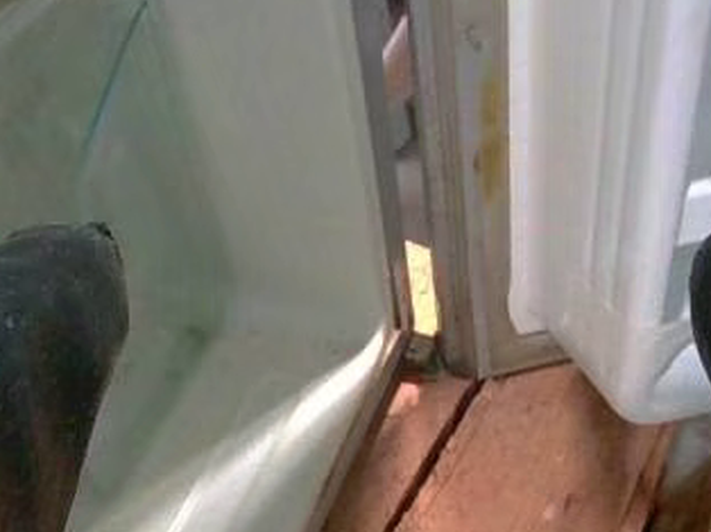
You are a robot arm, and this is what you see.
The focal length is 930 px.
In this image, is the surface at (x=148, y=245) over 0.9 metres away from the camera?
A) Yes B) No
B)
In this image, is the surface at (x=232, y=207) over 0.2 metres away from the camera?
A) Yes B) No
A)
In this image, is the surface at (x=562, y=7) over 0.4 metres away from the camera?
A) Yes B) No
B)
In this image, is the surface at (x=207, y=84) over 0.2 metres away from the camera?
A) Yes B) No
A)
